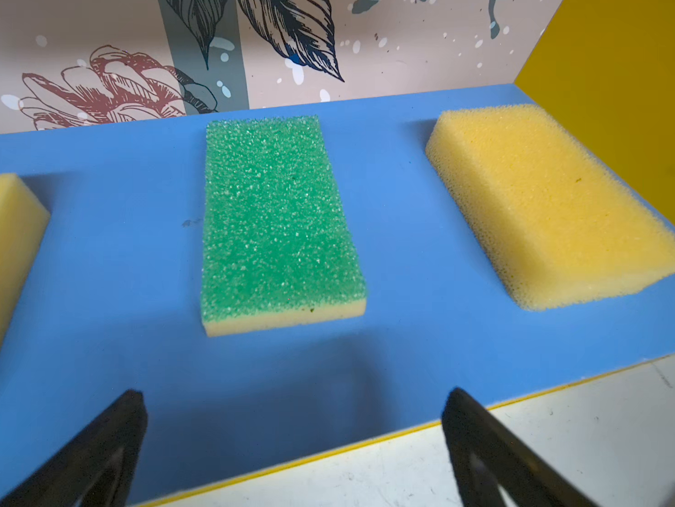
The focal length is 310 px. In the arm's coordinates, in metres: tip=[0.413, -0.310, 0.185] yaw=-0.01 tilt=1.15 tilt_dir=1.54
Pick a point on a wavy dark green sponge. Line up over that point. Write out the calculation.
Wavy dark green sponge: at (282, 275)
Going straight down, the gripper lands at: (285, 422)
Gap right in the picture ≈ -0.002 m
Gap up in the picture ≈ 0.046 m
Picture right, in the arm's axes = (cos(yaw), sin(yaw)) = (cos(-0.01), sin(-0.01)) = (1.000, -0.010)
Picture up, in the arm's axes = (-sin(yaw), cos(yaw)) = (0.010, 1.000)
Move = gap right × picture right + gap up × picture up = -0.002 × (1.000, -0.010) + 0.046 × (0.010, 1.000) = (-0.002, 0.046) m
New position = tip + move = (0.413, -0.310) + (-0.002, 0.046) = (0.411, -0.264) m
Length of the move = √((-0.002)² + 0.046²) = 0.046 m
Lined up to begin with (within 0.02 m)? 0.046 ≥ 0.02, so no
